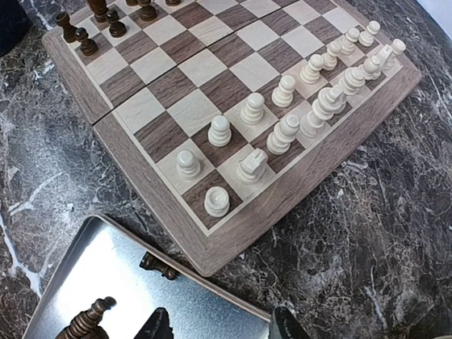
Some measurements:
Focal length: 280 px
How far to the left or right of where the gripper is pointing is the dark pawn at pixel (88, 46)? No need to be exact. 5 inches left
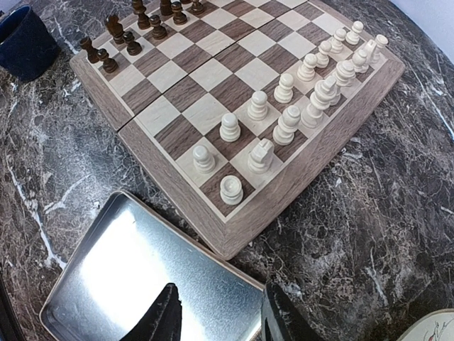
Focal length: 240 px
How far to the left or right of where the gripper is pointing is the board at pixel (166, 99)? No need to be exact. 2 inches left
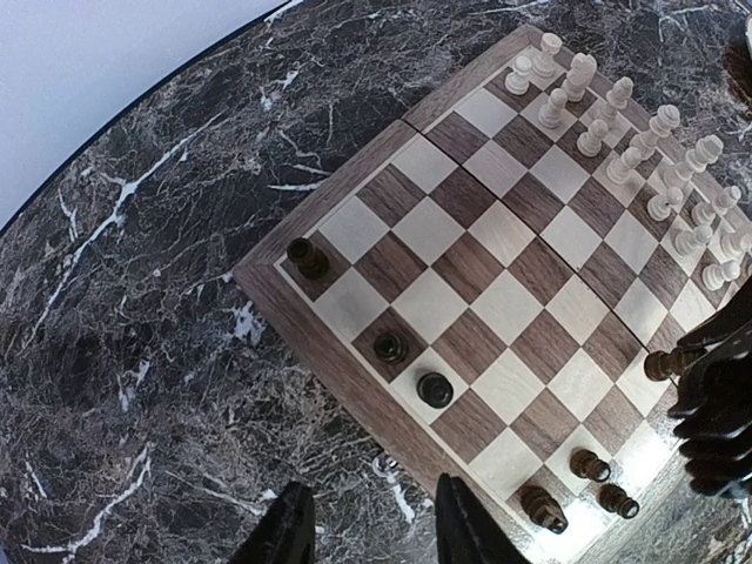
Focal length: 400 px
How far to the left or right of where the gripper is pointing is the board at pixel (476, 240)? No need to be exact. 2 inches right
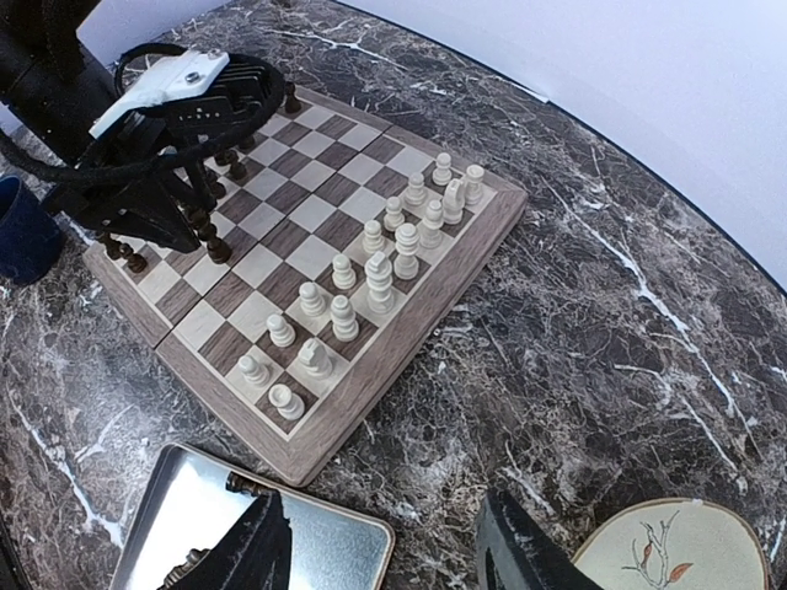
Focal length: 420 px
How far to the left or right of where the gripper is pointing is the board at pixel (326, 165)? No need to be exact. 2 inches left
